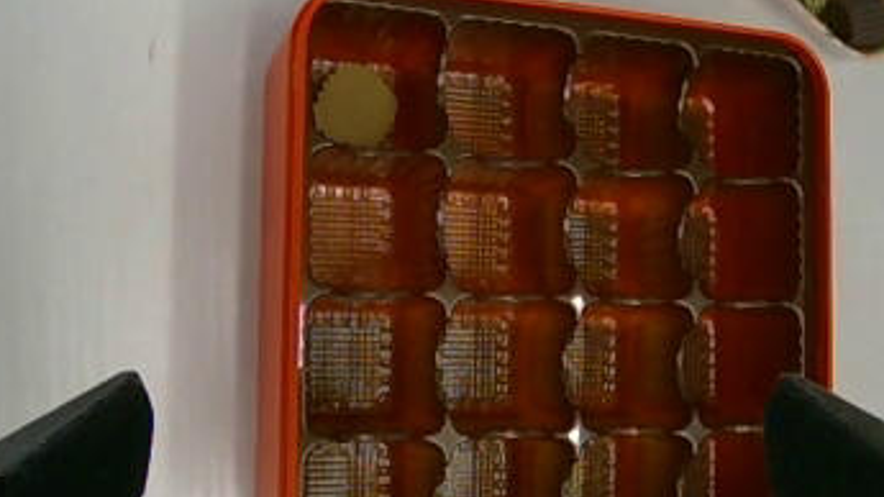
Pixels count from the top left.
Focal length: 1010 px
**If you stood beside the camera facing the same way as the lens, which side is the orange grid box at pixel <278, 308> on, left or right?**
left

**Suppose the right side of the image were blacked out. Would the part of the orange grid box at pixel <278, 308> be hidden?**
no

